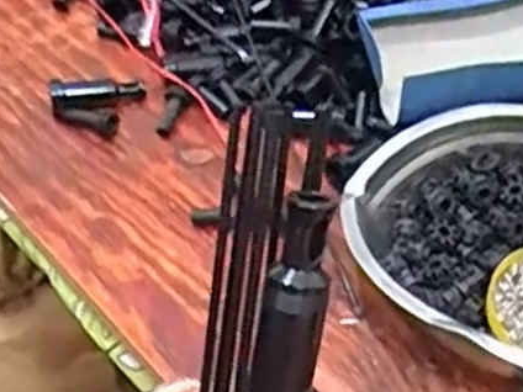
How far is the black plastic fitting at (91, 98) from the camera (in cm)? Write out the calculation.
Edge pixels: (49, 98), (145, 88)
True size ≈ 6.9 cm
Size in the image = √((145 − 49)² + (98 − 88)²) = 97 px
Focal length ≈ 890 px
Depth = focal length × true size ÷ size in the image = 890 × 6.9 ÷ 97 = 63.3 cm
